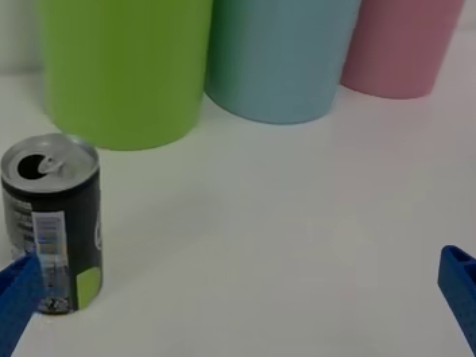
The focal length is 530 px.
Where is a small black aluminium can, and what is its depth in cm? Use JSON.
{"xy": [51, 197], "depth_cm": 27.8}
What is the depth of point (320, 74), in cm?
53.7
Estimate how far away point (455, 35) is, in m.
0.85
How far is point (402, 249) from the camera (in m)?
0.41
